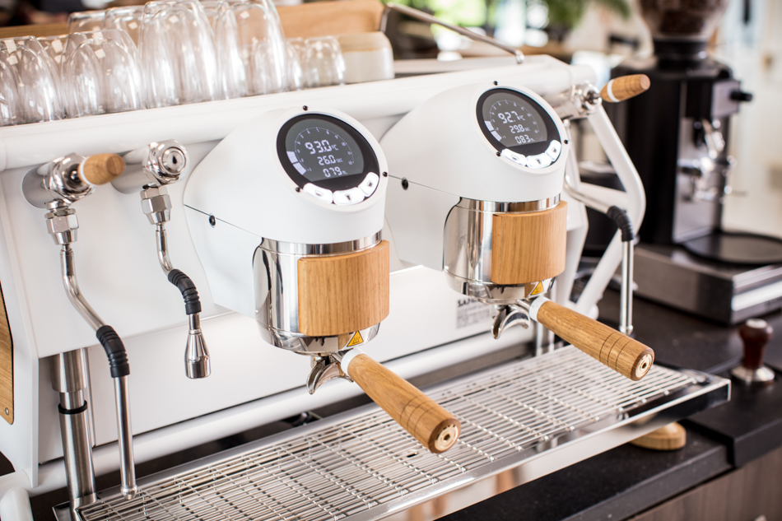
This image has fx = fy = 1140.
Q1. Tell me if the espresso machine group head @ (308, 249) would slide into a 70 mm opening without touching the sides. True or false?
A1. false

Q2. Looking at the picture, what's the actual width of the stainless steel tube @ (74, 426)? Roughly is fine.
A2. 24 mm

Q3. Set the gripper width for the wooden portafilter handle @ (595, 338): how wide is it? Roughly is fine.
A3. 29 mm

Q4. What's the depth of the steam wand @ (64, 230) in this frame? Roughly is fine.
A4. 930 mm

